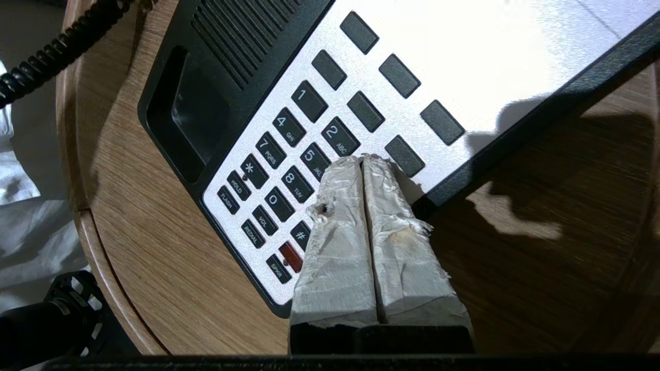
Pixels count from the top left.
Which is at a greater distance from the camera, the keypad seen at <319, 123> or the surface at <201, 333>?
the surface at <201, 333>
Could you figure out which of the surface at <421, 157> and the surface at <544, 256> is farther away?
The surface at <544, 256> is further away.
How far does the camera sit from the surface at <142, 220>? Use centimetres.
I'd estimate 25.0 cm.
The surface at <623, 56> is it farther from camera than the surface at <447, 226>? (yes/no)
no
